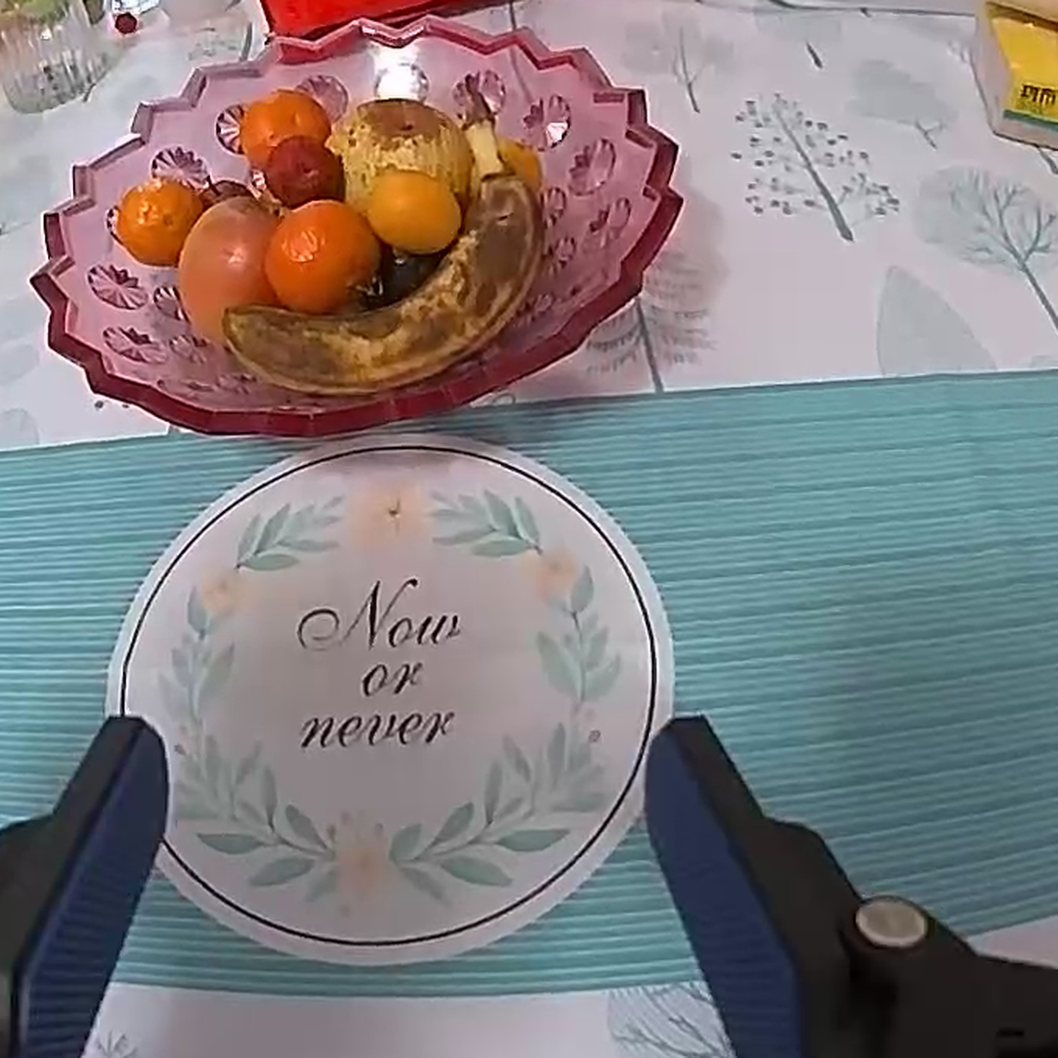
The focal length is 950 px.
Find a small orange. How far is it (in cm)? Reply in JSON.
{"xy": [327, 252], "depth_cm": 35.1}
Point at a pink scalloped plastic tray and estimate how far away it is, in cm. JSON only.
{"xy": [137, 364], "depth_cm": 36.6}
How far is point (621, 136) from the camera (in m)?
0.40
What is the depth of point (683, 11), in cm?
56.4
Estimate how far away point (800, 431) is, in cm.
36.3
